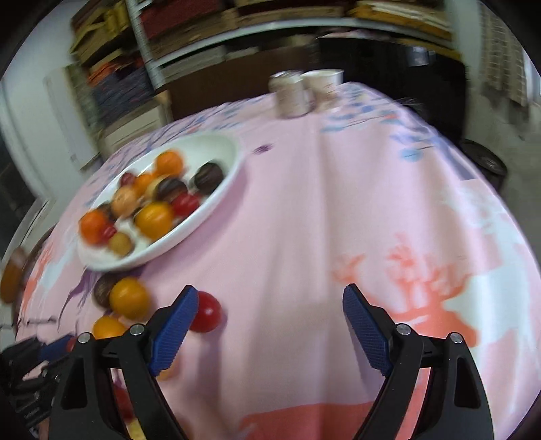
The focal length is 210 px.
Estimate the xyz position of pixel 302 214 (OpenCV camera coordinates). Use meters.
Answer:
(0.028, -0.015, 0.185)

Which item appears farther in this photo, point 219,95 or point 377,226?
point 219,95

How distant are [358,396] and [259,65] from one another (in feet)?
3.99

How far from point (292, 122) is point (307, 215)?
242mm

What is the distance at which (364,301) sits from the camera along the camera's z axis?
0.09m

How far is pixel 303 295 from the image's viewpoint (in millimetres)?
135

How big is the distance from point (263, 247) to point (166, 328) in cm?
10.9

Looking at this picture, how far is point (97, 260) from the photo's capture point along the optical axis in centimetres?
17.2

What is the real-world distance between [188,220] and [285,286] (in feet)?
0.30

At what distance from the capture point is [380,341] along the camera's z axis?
6.6 centimetres

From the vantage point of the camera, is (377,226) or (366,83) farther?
(366,83)

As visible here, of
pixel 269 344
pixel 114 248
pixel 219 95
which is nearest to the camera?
pixel 269 344

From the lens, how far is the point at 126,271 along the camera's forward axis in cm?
18.4

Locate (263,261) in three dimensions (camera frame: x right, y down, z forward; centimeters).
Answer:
(-0.6, 2.4, 16.2)

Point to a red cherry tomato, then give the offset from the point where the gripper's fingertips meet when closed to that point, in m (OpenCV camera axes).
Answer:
[207, 311], offset (-0.042, 0.015, -0.009)

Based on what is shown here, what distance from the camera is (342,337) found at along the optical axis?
110 millimetres

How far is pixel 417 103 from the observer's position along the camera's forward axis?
766 millimetres

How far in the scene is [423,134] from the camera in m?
0.23
